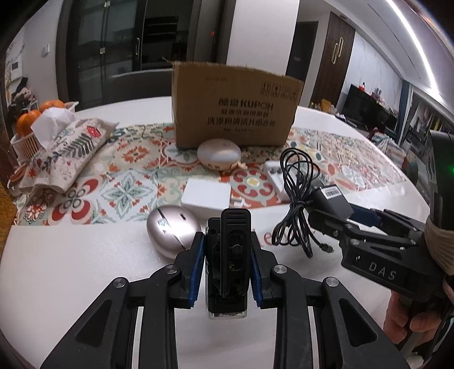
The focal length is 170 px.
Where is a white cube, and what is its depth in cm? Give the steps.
Location: (206, 196)
Edge pixels: (181, 198), (229, 203)
Size in pixels = sqrt((229 - 181)^2 + (203 - 198)^2) = 48 px
True size ≈ 5.3 cm
Depth = focal length * true size / size in pixels = 170 * 5.3 / 48 = 18.8 cm
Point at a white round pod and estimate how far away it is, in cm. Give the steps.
Location: (219, 155)
Edge pixels: (197, 157), (241, 152)
Size in pixels = sqrt((241 - 197)^2 + (157 - 152)^2) = 44 px
True size ≈ 6.9 cm
Depth = focal length * true size / size in pixels = 170 * 6.9 / 44 = 26.7 cm
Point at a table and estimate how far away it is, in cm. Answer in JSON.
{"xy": [85, 270], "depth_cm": 12.7}
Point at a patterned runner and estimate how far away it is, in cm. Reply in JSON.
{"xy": [128, 176], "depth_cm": 23.5}
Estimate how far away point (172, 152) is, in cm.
29.2
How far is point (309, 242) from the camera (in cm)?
14.6
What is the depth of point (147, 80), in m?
0.576
